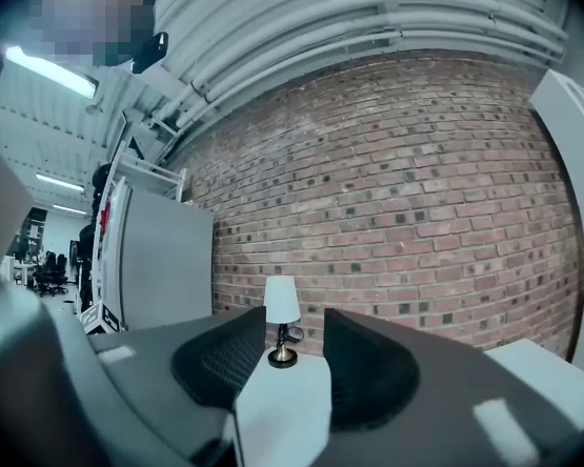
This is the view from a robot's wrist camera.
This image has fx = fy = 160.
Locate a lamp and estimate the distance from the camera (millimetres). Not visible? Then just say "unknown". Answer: (281, 321), 544 mm
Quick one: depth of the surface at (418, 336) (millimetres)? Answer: I'd say 48 mm.
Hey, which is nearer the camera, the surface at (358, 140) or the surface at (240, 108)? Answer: The surface at (358, 140) sits closer.
